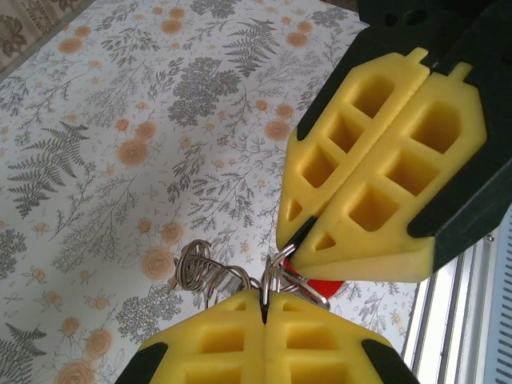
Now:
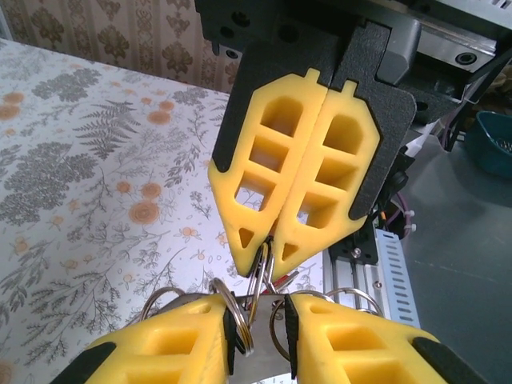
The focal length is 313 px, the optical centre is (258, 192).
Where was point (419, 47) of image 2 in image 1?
out of view
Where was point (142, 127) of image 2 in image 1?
[281, 48]
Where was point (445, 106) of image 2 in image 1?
moved
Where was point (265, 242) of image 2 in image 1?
moved
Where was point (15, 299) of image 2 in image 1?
[183, 182]
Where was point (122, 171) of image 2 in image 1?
[261, 90]
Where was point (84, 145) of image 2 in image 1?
[231, 62]
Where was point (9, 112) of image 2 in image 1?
[174, 26]
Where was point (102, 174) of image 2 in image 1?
[244, 91]
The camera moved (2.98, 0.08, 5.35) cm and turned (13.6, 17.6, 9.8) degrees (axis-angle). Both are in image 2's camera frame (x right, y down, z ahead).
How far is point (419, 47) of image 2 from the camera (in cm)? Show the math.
Match in image 1: out of view, so can't triangulate
Depth by eye ≈ 10.2 cm
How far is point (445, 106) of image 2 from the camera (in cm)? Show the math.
Match in image 1: it moved, so can't triangulate
Depth by eye ≈ 11.6 cm
